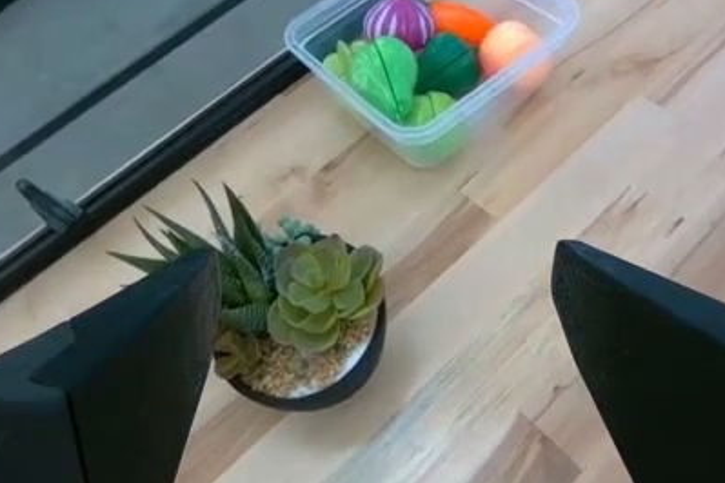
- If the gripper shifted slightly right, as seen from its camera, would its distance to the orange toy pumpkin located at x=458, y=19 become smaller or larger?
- Smaller.
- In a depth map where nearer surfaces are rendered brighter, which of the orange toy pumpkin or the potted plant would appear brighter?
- The potted plant.
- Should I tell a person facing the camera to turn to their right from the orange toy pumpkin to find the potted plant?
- Yes.
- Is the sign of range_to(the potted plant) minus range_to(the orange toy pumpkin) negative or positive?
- Negative.
